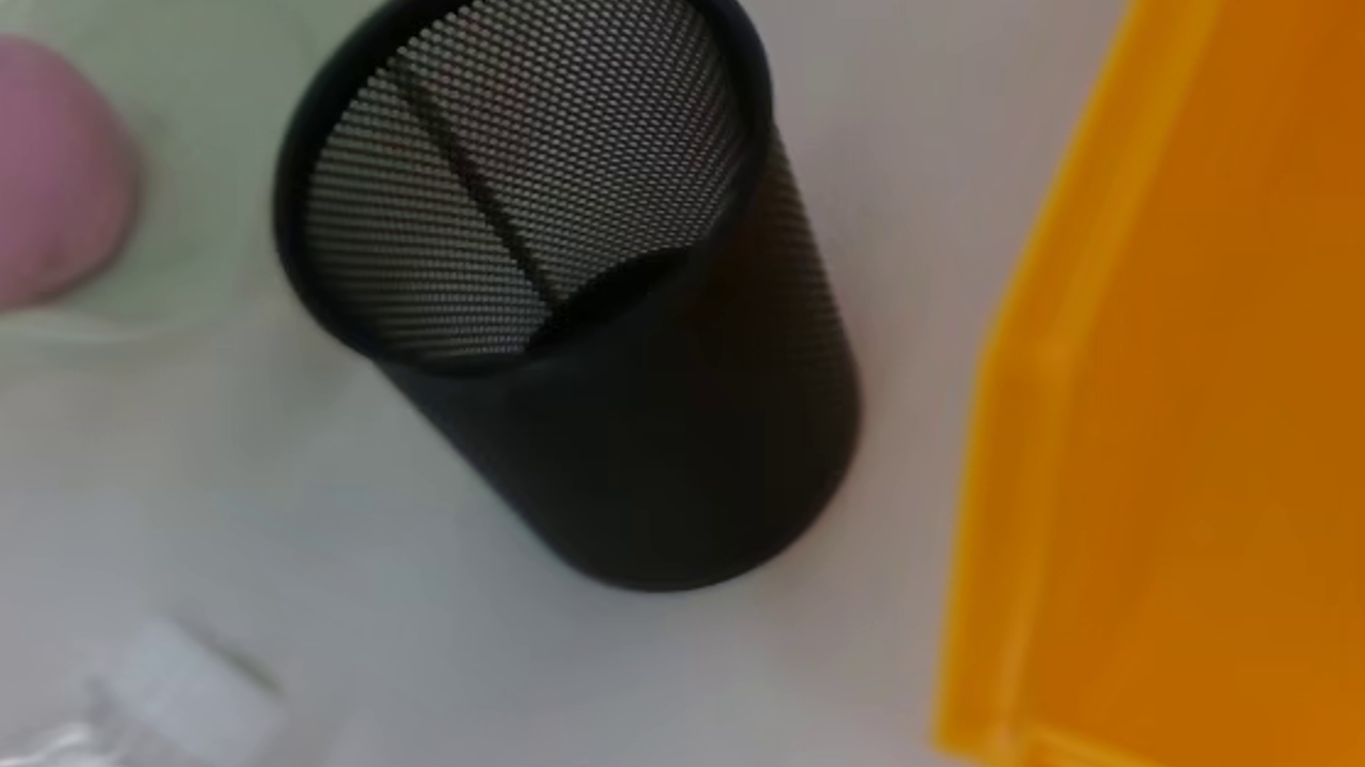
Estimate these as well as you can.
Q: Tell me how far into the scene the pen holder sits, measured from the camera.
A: 0.216 m
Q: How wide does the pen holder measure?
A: 0.076 m
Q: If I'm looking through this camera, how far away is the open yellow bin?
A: 0.293 m
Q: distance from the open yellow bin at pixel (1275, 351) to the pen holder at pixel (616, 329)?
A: 0.147 m
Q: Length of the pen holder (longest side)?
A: 0.124 m
